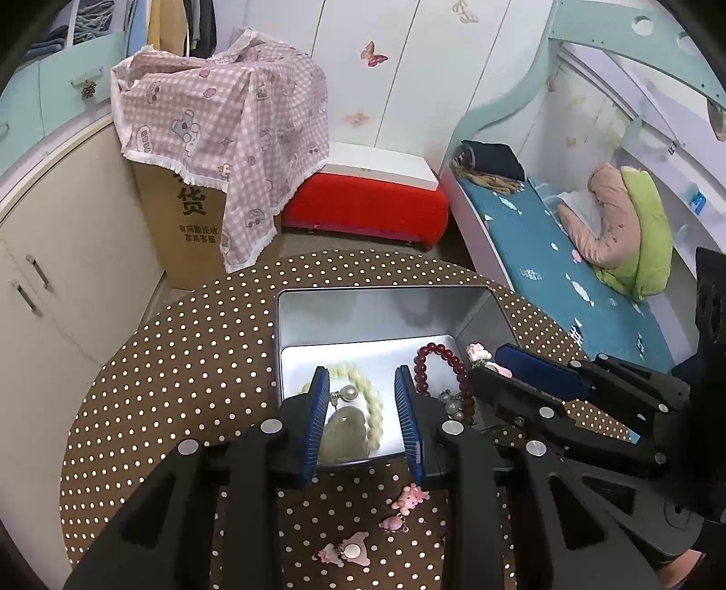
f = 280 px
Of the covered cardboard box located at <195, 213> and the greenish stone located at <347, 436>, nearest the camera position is the greenish stone.
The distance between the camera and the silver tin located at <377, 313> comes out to 18.4 centimetres.
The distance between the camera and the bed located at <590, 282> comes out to 92.7 centimetres.
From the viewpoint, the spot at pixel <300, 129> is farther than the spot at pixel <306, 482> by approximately 74.1 centimetres.
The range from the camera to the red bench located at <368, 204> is 119.4 centimetres.
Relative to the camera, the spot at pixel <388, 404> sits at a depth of 18.9 centimetres.
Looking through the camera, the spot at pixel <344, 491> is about 14.8 centimetres away.
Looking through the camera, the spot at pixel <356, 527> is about 13.4 centimetres away.
